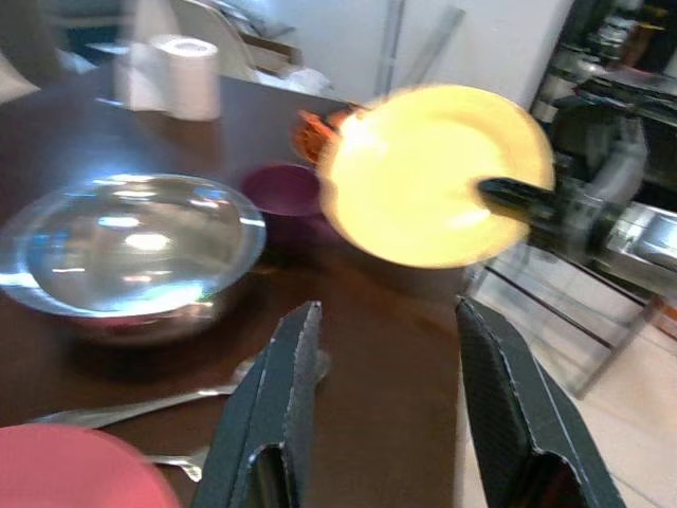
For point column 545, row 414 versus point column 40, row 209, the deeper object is point column 40, row 209.
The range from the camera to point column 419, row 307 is 38.8 cm.
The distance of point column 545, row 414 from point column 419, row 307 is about 32.0 cm.
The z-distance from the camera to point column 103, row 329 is 28.9 cm.
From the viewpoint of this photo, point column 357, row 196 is 40.3 cm away.
